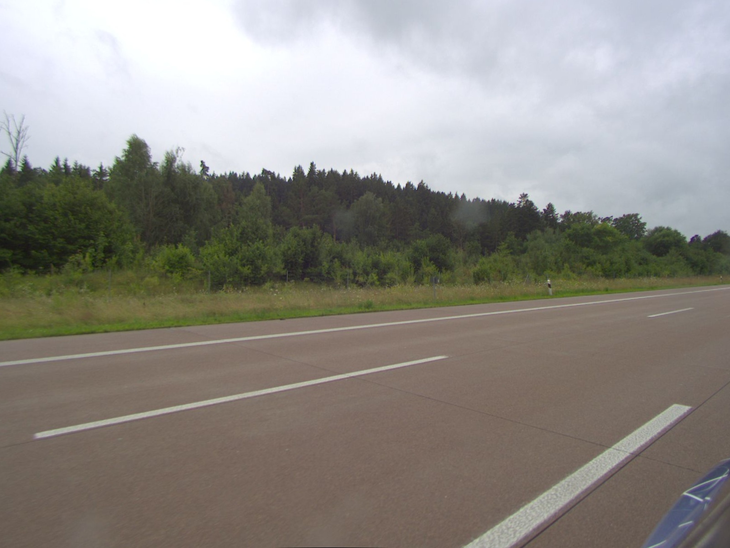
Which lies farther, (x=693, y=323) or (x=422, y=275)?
(x=422, y=275)

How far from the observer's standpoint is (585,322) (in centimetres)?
1361

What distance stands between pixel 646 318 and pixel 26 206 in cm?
3602

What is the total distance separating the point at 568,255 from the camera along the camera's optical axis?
269ft

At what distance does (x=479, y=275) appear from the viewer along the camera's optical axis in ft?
157

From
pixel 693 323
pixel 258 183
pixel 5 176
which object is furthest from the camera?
pixel 258 183

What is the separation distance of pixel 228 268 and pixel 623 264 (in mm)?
66304

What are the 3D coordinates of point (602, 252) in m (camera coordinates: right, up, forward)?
(38.29, 3.39, 76.07)

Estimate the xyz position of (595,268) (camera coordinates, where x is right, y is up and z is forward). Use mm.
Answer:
(34974, 795, 71663)

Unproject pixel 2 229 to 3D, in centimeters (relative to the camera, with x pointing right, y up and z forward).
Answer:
(-2353, 279, 2784)

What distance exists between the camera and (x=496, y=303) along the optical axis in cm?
2048

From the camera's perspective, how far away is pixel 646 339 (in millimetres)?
10485

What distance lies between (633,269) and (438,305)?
2954 inches

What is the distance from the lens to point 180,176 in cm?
4350

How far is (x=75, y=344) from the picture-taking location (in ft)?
27.4

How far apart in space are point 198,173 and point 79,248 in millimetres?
16443

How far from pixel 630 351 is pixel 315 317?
815 cm

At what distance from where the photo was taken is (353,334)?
10.5 m

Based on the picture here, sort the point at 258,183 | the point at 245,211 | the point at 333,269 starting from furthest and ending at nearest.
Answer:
1. the point at 258,183
2. the point at 245,211
3. the point at 333,269

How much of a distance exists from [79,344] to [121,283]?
21842 millimetres

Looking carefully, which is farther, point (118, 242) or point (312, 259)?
point (312, 259)

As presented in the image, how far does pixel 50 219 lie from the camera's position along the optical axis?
29463 millimetres
